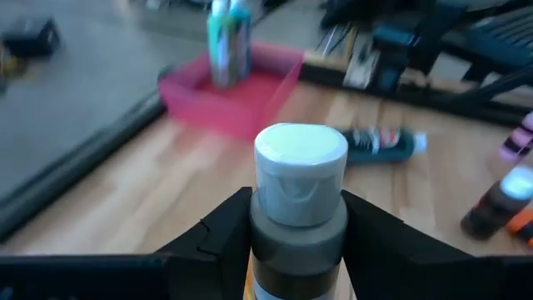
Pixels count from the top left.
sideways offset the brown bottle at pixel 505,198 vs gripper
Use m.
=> 0.238 metres to the right
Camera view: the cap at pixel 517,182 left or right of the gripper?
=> right
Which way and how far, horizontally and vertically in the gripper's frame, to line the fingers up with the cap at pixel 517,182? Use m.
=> 0.242 metres to the right and 0.065 metres down
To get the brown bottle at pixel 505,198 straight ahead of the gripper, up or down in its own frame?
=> down
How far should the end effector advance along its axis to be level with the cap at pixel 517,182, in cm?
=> about 14.9 centimetres
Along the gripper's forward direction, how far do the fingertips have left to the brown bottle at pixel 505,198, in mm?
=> about 151 millimetres
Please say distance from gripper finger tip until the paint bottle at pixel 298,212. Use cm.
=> about 3.2 centimetres
